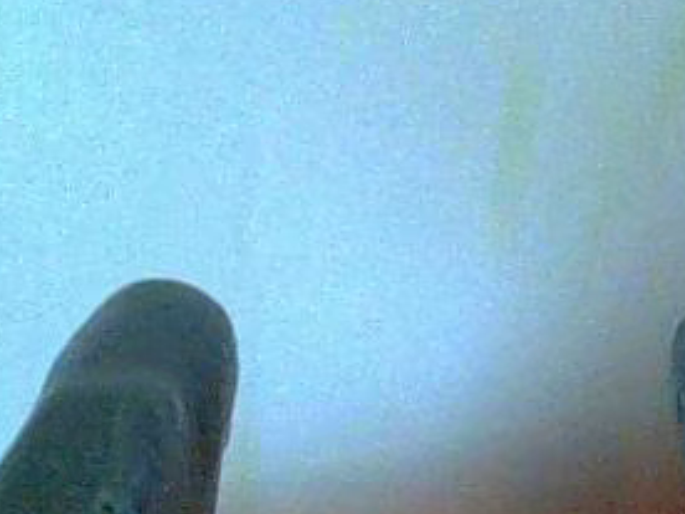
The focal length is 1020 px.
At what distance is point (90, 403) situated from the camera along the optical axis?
71 millimetres

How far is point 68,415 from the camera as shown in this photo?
6.9 centimetres

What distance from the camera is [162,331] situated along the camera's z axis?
86mm

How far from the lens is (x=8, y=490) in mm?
63

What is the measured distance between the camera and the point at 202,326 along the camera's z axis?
3.62 inches

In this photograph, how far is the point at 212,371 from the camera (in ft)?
0.29
